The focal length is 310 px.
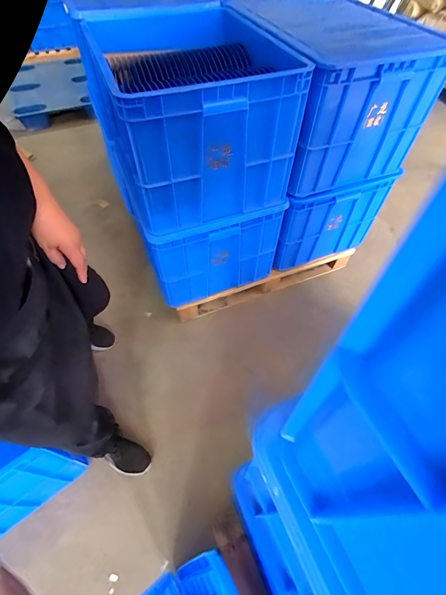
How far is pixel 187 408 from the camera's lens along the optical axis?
4.034 feet

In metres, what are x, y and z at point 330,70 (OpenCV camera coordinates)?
(0.274, -0.578, 0.790)

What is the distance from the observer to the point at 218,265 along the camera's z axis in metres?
1.178

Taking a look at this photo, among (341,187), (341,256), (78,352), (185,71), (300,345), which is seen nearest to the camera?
(78,352)

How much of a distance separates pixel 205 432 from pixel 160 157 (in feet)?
3.110

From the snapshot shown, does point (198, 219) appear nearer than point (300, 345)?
Yes

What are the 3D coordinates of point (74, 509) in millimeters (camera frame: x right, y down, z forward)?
(-479, 686, 1006)

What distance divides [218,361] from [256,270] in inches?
16.63

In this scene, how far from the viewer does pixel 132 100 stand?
661mm

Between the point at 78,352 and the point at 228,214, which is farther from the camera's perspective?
the point at 228,214

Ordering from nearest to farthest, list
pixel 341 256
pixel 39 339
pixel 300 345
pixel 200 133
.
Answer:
pixel 39 339 → pixel 200 133 → pixel 300 345 → pixel 341 256

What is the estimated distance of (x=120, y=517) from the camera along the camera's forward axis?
3.322 feet

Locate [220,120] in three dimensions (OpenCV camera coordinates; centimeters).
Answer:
(-0.6, -43.5, 76.5)

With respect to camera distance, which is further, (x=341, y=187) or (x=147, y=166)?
(x=341, y=187)

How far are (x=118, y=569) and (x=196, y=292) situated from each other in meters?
0.914

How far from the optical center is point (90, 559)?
93.4 cm

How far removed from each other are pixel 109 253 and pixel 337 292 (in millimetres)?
1172

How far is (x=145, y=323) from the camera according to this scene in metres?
1.415

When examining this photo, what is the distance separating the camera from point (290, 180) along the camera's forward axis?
1.028 meters

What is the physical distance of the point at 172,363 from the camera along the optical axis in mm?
1339

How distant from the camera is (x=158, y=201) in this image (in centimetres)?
87.7

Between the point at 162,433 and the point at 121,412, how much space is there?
0.574 ft

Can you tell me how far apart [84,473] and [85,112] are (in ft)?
7.994
